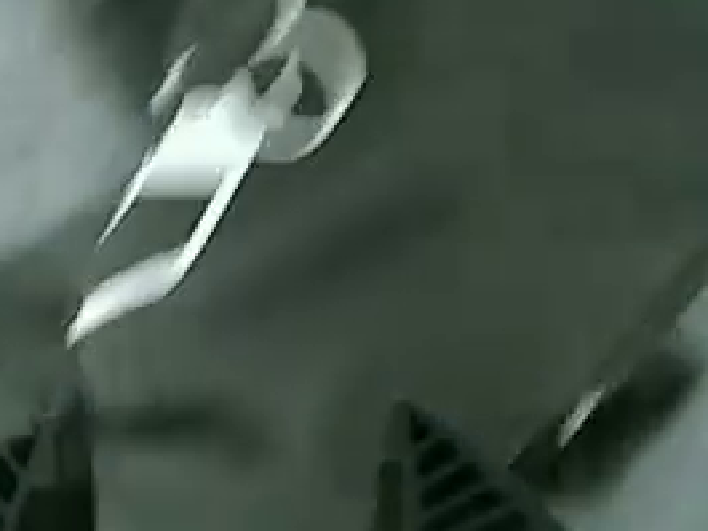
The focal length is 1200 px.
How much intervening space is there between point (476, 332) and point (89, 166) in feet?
0.36

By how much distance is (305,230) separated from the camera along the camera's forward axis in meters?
0.28

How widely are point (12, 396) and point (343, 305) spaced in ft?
0.31

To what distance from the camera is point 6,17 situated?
0.32 meters

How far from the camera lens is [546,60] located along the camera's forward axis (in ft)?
0.99

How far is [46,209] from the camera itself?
31.2 cm

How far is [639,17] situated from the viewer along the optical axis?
302mm

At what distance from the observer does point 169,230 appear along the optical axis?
11.39 inches

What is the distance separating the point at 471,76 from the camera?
0.968 feet

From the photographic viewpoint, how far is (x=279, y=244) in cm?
27.8

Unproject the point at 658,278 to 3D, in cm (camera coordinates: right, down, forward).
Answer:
(6.9, 0.3, 29.2)

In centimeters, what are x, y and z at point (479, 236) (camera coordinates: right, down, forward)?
(2.8, -0.7, 27.8)

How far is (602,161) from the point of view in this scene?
29.5 cm

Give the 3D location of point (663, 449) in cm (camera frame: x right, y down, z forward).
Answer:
(7.1, 4.3, 29.8)

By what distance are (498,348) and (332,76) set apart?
74 millimetres

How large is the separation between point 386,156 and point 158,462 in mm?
88

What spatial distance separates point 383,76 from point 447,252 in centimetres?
4.6
